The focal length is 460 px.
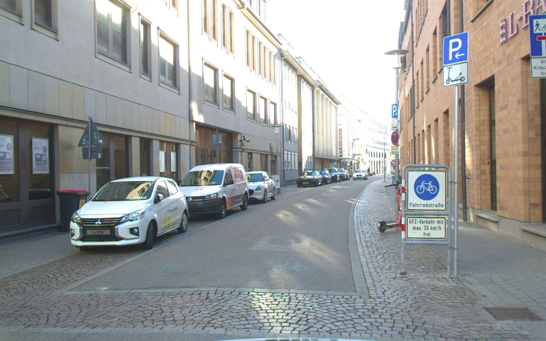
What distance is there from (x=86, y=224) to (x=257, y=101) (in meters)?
26.2

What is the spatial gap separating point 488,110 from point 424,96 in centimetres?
1330

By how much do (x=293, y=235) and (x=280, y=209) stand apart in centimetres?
683

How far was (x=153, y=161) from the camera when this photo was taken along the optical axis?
18.3 m

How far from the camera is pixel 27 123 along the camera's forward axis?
11.2 metres

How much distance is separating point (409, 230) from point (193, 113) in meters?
17.3

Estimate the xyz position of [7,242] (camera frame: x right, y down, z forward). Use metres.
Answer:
(-6.03, 1.59, 10.27)

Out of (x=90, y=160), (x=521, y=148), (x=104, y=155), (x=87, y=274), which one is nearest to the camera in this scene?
(x=87, y=274)

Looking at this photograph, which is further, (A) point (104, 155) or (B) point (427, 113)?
(B) point (427, 113)

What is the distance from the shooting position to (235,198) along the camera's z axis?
54.8 feet

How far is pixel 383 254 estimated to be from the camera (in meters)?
8.43

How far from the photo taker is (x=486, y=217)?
11.7 m

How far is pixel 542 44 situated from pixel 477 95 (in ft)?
17.2

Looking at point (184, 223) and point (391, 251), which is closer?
point (391, 251)

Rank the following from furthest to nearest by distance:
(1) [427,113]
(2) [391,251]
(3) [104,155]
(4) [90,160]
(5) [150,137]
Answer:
(1) [427,113], (5) [150,137], (3) [104,155], (4) [90,160], (2) [391,251]

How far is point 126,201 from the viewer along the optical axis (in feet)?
32.4

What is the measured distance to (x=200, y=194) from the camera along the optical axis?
14747 mm

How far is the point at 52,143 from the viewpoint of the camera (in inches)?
480

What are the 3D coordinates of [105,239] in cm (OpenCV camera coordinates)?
(-347, 138, 927)

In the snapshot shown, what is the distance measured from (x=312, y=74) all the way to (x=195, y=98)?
39247 millimetres

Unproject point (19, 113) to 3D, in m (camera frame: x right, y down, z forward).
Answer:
(-6.01, -1.20, 10.70)

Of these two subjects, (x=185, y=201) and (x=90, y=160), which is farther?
(x=90, y=160)

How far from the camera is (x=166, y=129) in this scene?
19.5 m
